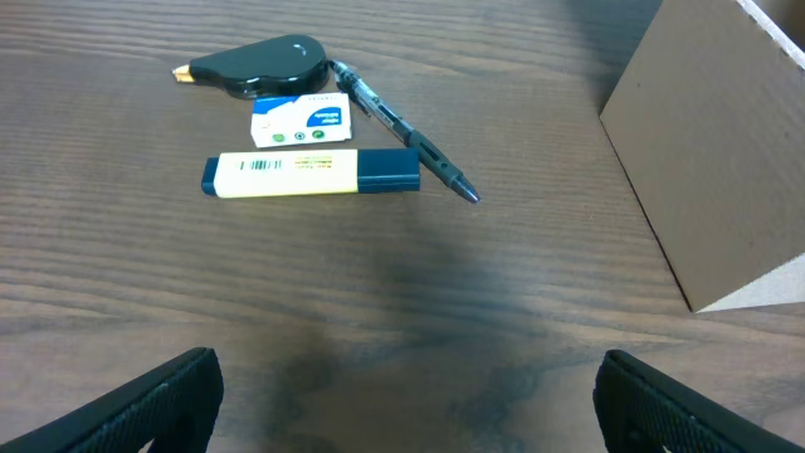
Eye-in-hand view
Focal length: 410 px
Would you need to subtract from the black tape dispenser's x-coordinate to reach the centre's x?
Answer: No
If the black tape dispenser had to be moved to sit on the centre marker, should it go right or left?
Answer: Right
